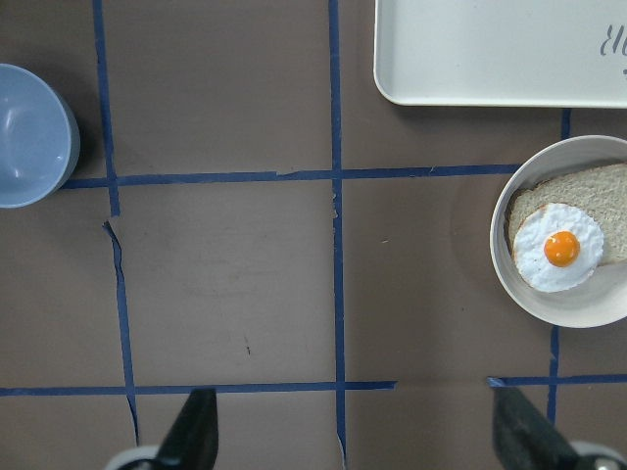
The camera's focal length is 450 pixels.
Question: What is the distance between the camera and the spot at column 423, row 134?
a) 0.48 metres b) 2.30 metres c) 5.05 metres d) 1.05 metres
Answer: a

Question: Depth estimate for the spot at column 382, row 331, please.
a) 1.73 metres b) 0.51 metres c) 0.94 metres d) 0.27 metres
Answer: b

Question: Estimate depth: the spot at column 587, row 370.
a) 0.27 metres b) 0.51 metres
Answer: b

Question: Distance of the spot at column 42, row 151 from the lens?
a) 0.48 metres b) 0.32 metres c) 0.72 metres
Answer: a

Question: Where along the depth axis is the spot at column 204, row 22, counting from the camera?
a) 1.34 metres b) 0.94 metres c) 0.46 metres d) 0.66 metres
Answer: c

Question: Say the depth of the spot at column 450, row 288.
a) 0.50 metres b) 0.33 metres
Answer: a

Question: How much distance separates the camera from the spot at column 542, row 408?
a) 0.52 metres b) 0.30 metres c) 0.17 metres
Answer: a

